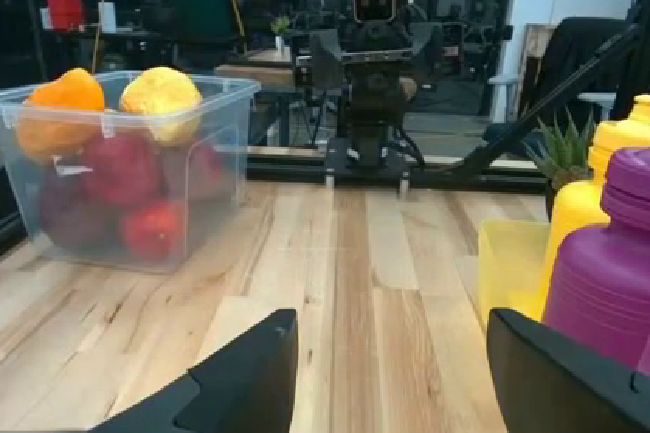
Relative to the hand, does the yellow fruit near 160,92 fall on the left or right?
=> left
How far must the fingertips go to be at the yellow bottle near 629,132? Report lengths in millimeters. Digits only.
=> 244
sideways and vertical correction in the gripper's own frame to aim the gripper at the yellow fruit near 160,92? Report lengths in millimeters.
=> 174 left; 31 up
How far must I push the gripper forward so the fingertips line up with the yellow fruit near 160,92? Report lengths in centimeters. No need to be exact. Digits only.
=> 34
